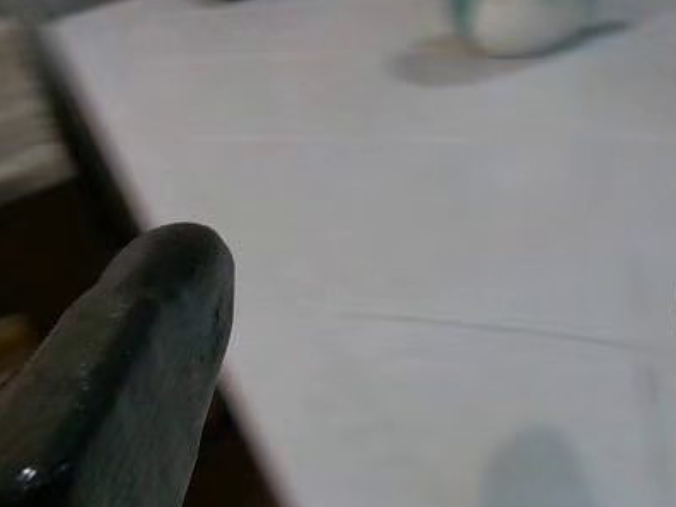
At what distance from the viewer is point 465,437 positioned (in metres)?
0.169

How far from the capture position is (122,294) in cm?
7.6

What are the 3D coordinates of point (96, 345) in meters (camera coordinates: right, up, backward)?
(-0.023, -0.009, -0.068)

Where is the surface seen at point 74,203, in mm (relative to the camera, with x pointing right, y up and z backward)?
(-141, 27, -386)

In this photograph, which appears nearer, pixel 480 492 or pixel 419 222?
pixel 480 492

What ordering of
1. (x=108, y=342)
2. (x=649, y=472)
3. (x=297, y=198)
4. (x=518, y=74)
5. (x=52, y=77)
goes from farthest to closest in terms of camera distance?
(x=52, y=77) > (x=518, y=74) > (x=297, y=198) > (x=649, y=472) > (x=108, y=342)

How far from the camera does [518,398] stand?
175mm

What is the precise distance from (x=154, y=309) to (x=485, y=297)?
14.8cm

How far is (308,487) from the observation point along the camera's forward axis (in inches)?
6.65

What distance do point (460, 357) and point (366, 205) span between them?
9.1 centimetres

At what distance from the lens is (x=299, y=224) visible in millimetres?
264

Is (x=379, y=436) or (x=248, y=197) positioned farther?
(x=248, y=197)

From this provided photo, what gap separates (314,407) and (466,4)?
0.757ft

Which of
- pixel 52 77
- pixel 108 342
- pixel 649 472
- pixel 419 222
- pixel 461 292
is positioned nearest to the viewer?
pixel 108 342

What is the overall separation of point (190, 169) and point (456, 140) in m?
0.123

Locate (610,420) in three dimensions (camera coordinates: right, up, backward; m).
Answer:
(0.066, -0.041, -0.163)

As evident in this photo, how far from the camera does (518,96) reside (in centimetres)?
31.2

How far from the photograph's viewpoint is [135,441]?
6.8cm

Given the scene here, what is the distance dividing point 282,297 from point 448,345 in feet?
0.202

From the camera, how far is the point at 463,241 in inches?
9.16

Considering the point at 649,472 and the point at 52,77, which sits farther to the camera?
the point at 52,77

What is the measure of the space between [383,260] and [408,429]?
2.85 inches

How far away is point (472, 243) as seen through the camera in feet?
0.757
